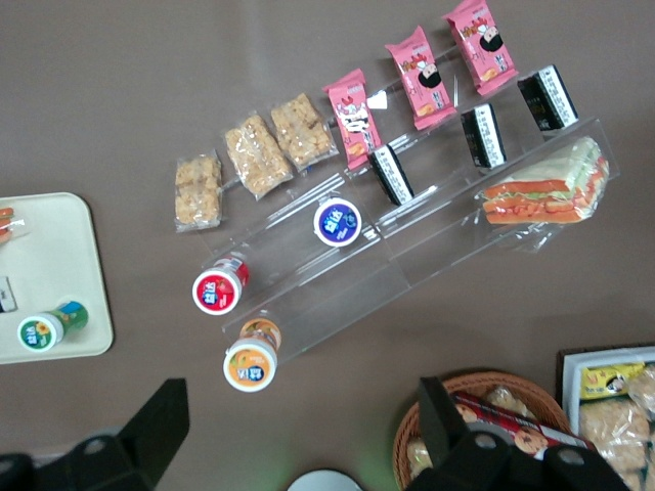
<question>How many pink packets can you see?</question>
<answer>There are three pink packets.</answer>
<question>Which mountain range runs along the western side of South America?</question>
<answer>The Andes</answer>
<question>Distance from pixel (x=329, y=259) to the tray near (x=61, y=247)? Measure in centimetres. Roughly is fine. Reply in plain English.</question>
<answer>distance from the tray near (x=61, y=247) to pixel (x=329, y=259) is roughly 42 centimeters</answer>
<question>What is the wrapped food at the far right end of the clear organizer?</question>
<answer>It is a sandwich in clear wrapping.</answer>
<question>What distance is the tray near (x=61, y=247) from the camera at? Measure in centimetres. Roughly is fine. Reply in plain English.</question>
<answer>By my estimate, the tray near (x=61, y=247) is 62 centimeters from the camera.</answer>
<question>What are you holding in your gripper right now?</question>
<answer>Nothing</answer>
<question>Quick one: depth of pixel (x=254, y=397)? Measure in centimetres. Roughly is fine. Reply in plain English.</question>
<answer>Pixel (x=254, y=397) has a depth from the camera of 67 centimeters.</answer>
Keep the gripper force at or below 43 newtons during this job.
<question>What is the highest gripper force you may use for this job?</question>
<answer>43 newtons</answer>
